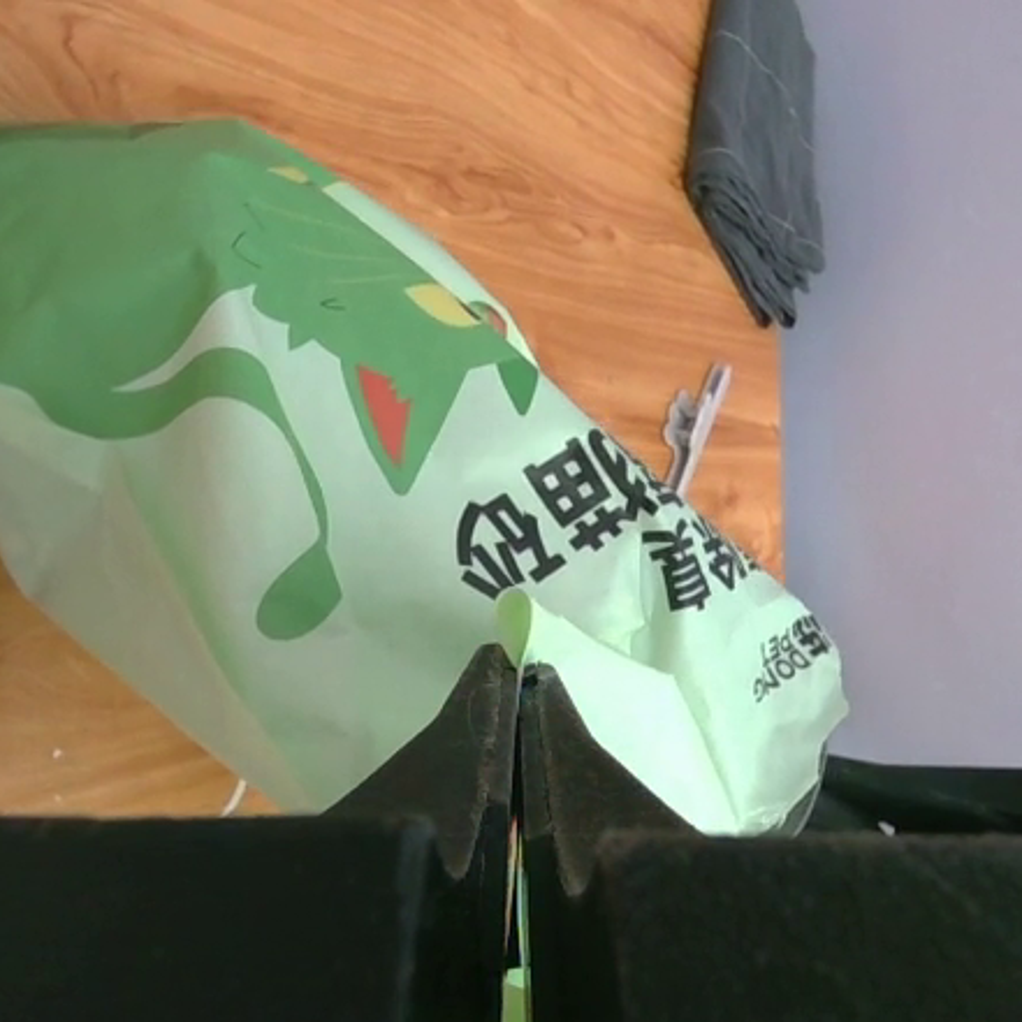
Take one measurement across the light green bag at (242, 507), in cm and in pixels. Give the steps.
Actual size ≈ 12.8 cm
Edge pixels: (100, 656), (465, 274)
Size in pixels = sqrt((465 - 100)^2 + (656 - 274)^2) = 528 px
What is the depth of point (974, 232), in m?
0.709
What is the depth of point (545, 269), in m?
0.495
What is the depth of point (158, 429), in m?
0.183
